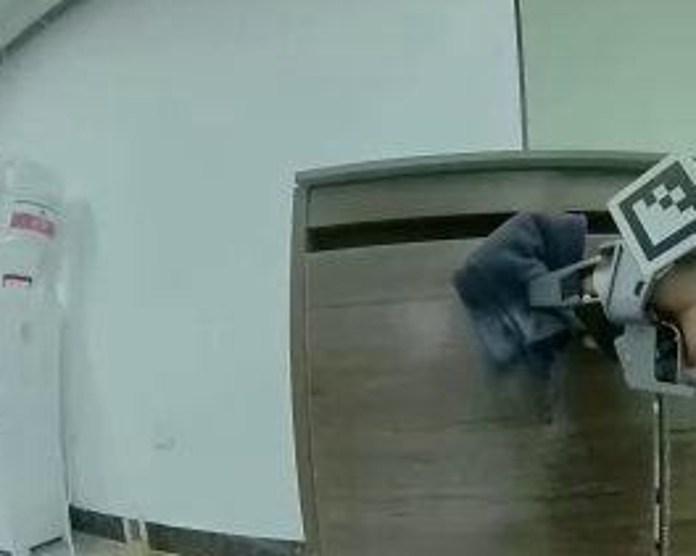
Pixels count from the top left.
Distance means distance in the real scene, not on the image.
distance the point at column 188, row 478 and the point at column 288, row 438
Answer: Straight line: 362 millimetres.
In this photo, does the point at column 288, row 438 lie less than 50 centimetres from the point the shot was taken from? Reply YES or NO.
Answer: NO
